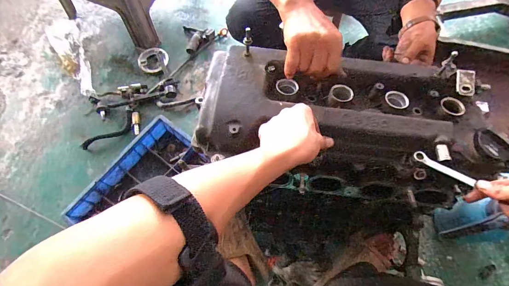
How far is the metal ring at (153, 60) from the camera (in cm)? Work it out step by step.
Edges: (137, 60), (169, 60)
True size ≈ 12.7 cm
Apparent size = 169 - 137 = 32 px
Focal length ≈ 280 px
Distance = focal length * true size / apparent size = 280 * 12.7 / 32 = 111.1 cm
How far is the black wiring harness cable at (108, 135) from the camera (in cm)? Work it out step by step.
Edges: (82, 149), (133, 111)
True size ≈ 23.0 cm
Apparent size = sqrt((133 - 82)^2 + (149 - 111)^2) = 64 px
Distance = focal length * true size / apparent size = 280 * 23.0 / 64 = 100.6 cm
